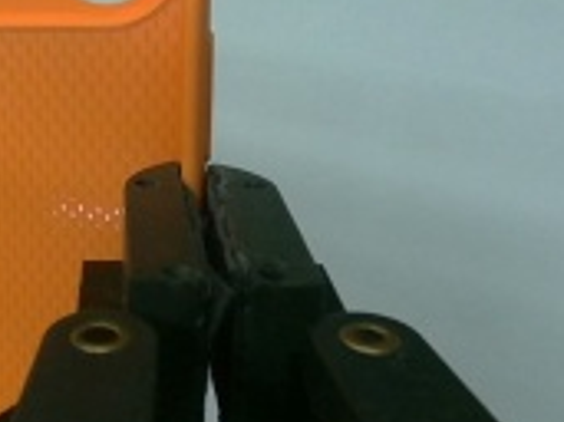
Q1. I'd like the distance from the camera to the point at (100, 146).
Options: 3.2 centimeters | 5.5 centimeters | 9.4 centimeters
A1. 9.4 centimeters

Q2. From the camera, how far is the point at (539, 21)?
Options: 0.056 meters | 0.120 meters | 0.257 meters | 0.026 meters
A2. 0.257 meters

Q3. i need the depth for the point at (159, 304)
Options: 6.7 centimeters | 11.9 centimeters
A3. 6.7 centimeters

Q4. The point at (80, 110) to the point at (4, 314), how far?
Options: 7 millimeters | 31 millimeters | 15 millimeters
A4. 31 millimeters

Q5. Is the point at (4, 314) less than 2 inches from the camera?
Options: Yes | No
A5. No

